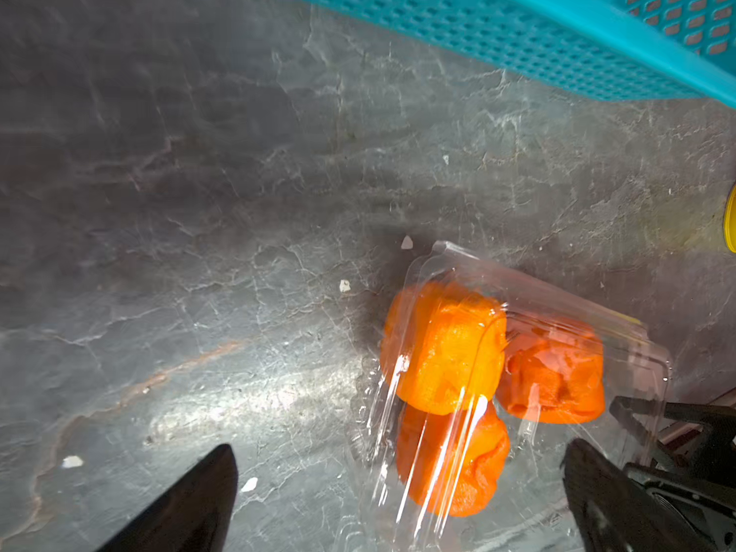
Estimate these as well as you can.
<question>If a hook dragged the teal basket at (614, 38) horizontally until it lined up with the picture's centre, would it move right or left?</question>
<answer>Left.</answer>
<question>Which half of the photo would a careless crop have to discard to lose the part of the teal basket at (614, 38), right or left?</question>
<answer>Right.</answer>
